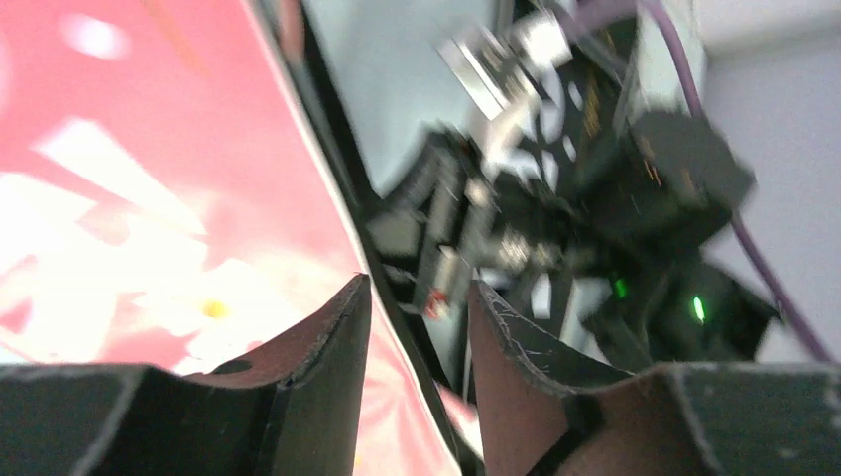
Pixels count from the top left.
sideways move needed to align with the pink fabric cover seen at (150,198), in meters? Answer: 0.152 m to the left
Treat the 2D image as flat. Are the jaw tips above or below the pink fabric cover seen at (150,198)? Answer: below
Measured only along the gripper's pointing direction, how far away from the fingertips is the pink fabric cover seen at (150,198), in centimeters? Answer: 8.9 cm
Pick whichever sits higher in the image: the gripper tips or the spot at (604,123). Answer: the spot at (604,123)
